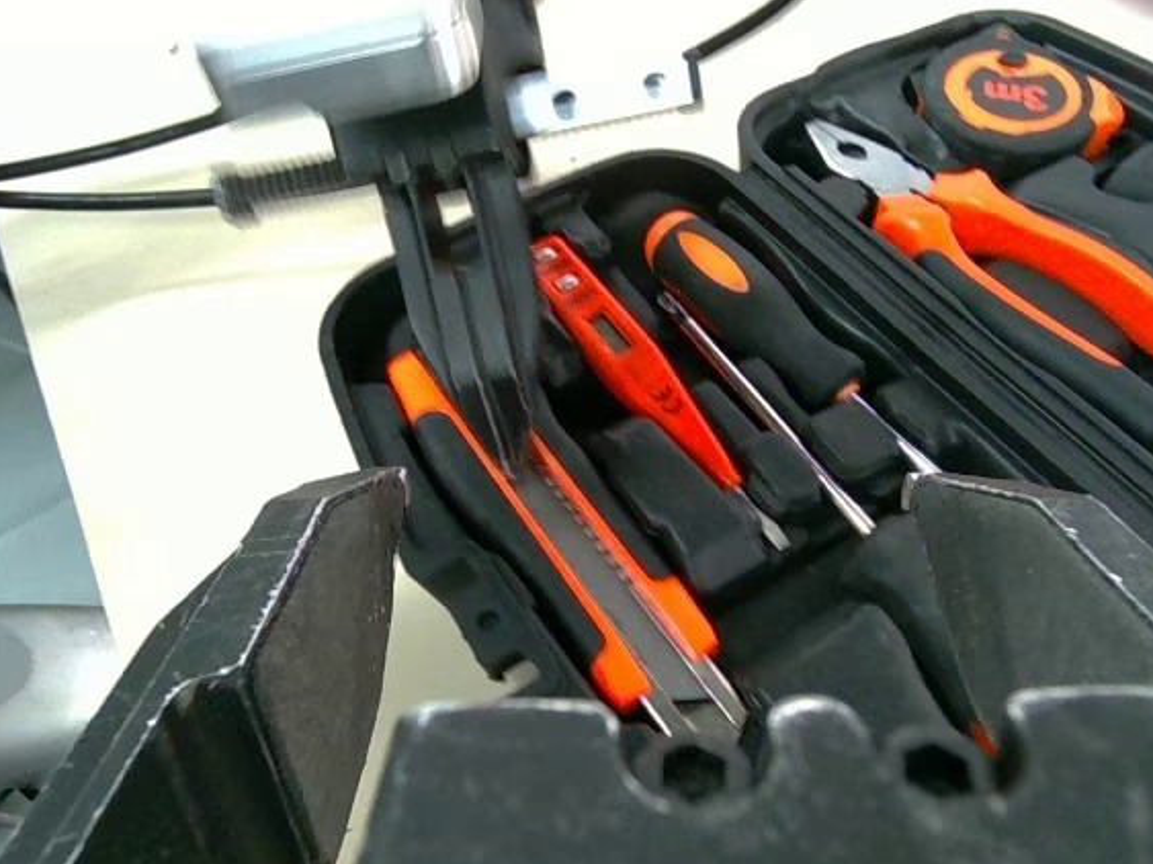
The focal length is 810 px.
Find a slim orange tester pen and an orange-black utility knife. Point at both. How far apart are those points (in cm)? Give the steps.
Slim orange tester pen: at (615, 361), depth ≈ 22.8 cm
Orange-black utility knife: at (576, 600), depth ≈ 18.8 cm
Offset in the image plane ≈ 6.2 cm
Depth offset = 22.8 − 18.8 = 4.0 cm
Straight-line distance = √(offset in the image plane² + depth offset²) = √(6.2² + 4.0²) = 7.4 cm
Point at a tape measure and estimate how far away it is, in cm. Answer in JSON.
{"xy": [1004, 89], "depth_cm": 27.5}
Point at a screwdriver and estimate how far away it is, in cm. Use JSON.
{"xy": [748, 314], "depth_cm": 23.0}
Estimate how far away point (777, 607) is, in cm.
19.5
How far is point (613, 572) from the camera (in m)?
0.192
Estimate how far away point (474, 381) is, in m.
0.200
